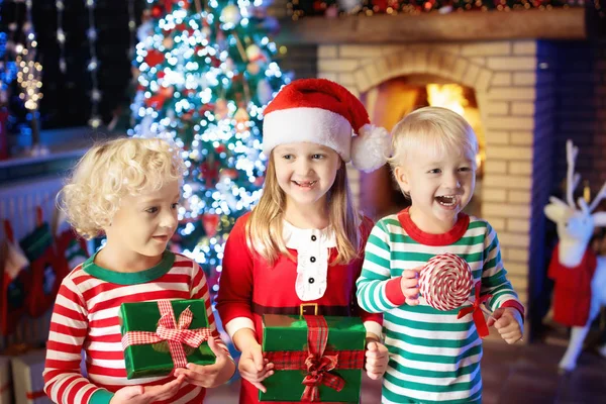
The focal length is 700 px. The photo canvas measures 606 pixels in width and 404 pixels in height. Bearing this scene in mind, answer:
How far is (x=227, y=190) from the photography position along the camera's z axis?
3.75 metres

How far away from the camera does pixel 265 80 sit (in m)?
3.74

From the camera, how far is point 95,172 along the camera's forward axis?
1.67 meters

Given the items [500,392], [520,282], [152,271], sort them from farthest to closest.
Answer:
1. [520,282]
2. [500,392]
3. [152,271]

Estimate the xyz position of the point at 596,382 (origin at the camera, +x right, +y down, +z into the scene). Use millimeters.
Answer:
(1578, 970, 3779)

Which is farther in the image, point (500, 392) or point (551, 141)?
point (551, 141)

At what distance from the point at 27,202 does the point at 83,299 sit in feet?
7.48

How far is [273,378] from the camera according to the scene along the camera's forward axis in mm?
1682

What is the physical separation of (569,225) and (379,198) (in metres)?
1.48

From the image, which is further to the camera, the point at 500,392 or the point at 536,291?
the point at 536,291

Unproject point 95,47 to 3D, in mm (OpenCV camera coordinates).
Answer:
(-1427, -1059, 4832)

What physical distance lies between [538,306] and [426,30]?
2.01m

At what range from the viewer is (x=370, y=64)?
458cm

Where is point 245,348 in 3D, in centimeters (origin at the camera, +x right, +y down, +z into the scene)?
(-14, 37, 178)

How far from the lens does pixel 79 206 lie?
5.56 ft

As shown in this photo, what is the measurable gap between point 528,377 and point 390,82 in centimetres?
213

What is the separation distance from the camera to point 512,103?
4.23 m

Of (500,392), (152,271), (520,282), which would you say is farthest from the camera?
(520,282)

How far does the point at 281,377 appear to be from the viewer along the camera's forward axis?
168 centimetres

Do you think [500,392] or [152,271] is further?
[500,392]

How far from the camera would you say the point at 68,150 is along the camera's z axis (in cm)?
416

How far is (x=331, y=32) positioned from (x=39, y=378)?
8.78 feet

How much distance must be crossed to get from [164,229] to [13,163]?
2336 mm
